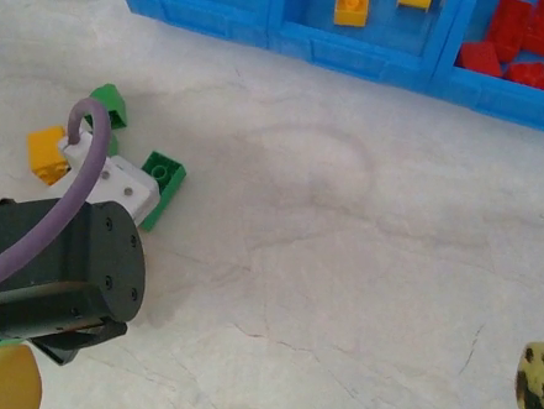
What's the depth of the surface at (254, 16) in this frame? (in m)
0.433 metres
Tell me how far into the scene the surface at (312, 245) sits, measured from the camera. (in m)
0.413 metres
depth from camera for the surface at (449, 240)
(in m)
0.410 metres
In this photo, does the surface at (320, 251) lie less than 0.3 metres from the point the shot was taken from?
No
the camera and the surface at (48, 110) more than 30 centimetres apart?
Yes
